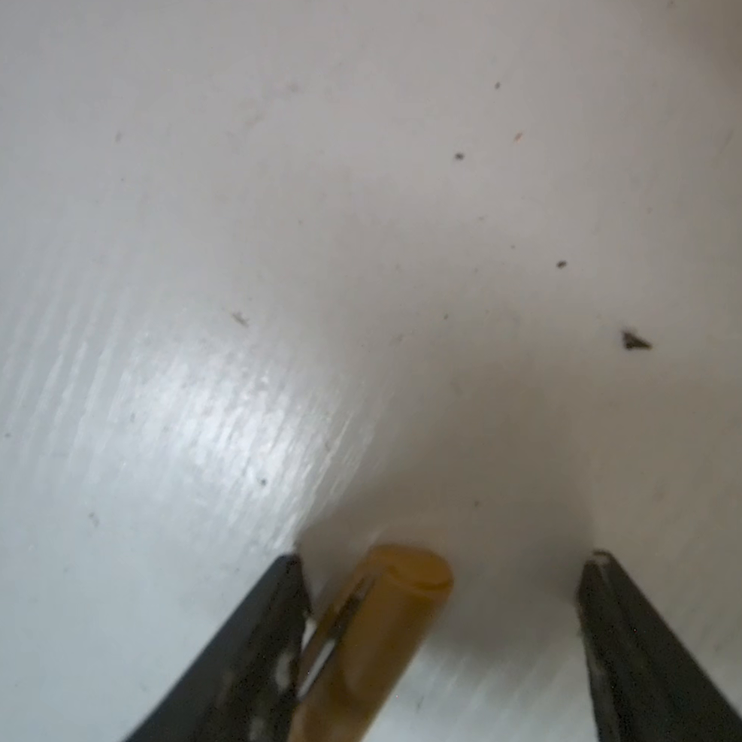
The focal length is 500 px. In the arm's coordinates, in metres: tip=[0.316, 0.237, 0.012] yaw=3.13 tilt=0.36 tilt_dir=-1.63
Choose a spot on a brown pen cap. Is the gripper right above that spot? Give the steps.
Brown pen cap: pixel (373, 640)
Where the gripper would land: (438, 587)
Offset right in the image: about -0.012 m
Offset up in the image: about -0.005 m
Image right, in the arm's axes = (cos(yaw), sin(yaw)) = (cos(3.13), sin(3.13)) = (-1.000, 0.012)
Image up, in the arm's axes = (-sin(yaw), cos(yaw)) = (-0.012, -1.000)
Move = offset right * image right + offset up * image up = -0.012 * (-1.000, 0.012) + (-0.005) * (-0.012, -1.000) = (0.012, 0.005) m
Goal = tip + move = (0.316, 0.237) + (0.012, 0.005) = (0.328, 0.242) m
Distance to move = sqrt(0.012^2 + 0.005^2) = 0.013 m
Lined up (within 0.02 m)? 0.013 < 0.02, so yes
